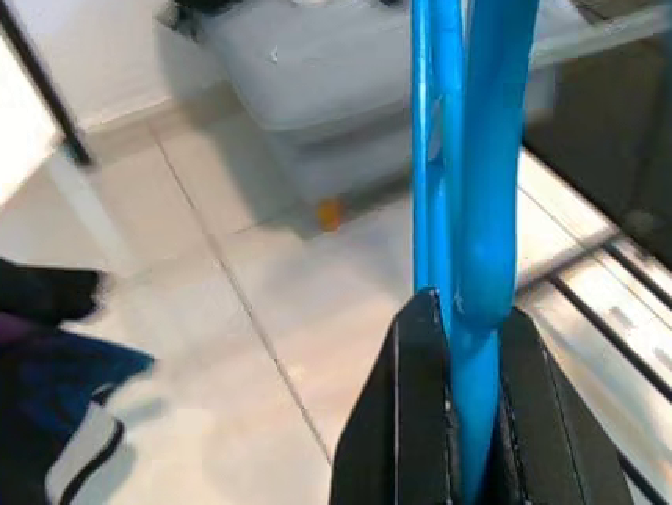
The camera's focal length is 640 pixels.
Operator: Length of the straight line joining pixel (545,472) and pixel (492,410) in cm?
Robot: roughly 0.9 cm
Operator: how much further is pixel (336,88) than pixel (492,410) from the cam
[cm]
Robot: Around 81.3 cm deeper.
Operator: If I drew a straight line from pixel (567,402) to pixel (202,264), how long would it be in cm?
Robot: approx 103.1 cm
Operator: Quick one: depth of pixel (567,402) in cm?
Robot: 7.3 cm, roughly.
